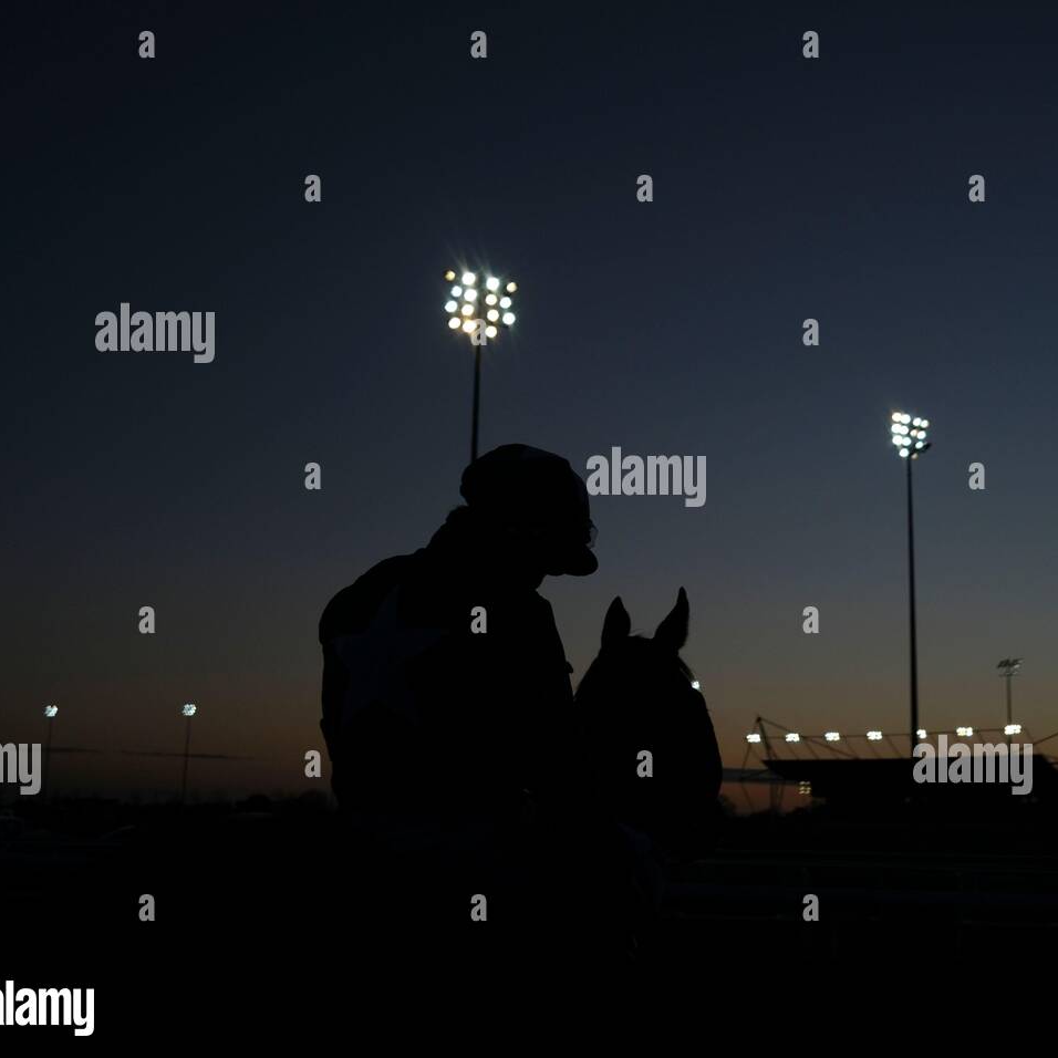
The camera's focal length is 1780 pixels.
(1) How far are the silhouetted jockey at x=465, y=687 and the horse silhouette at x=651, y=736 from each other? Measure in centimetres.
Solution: approx. 48.4 cm
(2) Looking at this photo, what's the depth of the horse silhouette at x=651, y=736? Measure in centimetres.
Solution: approx. 376.8 cm
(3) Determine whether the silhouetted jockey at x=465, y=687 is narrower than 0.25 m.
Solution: no
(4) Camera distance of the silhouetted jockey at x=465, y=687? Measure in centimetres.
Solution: approx. 347.4 cm
